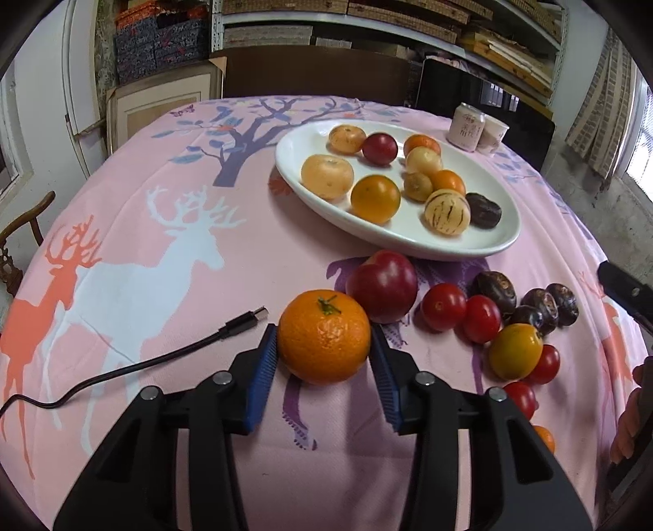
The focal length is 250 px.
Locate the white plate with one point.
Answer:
(482, 245)

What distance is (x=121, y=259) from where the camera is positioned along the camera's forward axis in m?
0.148

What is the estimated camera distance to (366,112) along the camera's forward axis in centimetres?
43.3

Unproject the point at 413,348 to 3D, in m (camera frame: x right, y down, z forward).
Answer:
(0.054, 0.047, 0.139)

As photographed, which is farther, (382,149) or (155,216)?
(382,149)

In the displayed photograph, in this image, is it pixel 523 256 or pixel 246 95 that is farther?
pixel 246 95

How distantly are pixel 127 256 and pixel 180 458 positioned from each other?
0.480 ft

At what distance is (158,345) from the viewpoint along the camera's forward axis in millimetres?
118

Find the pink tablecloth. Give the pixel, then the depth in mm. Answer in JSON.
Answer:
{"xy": [172, 204], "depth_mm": 194}

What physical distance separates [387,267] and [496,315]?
0.084 m

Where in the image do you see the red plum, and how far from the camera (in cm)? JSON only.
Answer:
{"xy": [384, 286], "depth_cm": 12.3}

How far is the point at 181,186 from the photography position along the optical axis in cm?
21.4

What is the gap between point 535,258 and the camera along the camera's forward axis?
0.691 feet

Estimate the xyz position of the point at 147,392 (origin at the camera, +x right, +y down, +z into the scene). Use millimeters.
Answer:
(-60, 42, 63)

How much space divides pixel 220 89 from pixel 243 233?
103.0 centimetres

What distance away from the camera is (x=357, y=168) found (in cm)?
25.6

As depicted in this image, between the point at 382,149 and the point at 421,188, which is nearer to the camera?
the point at 421,188

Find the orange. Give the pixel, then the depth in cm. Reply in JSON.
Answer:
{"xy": [325, 337], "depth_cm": 9.9}

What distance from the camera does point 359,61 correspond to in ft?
2.660

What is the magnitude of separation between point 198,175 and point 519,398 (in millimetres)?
329

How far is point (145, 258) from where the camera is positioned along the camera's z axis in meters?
0.153
